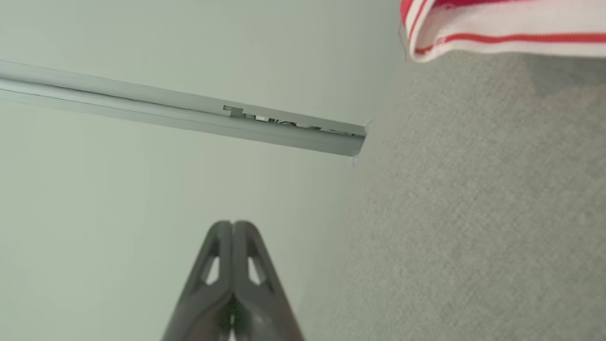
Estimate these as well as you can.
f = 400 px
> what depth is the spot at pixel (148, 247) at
Maybe 82.8cm.
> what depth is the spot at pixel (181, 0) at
Maybe 60.4cm.
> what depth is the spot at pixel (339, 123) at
Maybe 74.5cm.
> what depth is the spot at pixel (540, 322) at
Maybe 17.6cm.
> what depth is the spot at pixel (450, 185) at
Maybe 25.4cm.
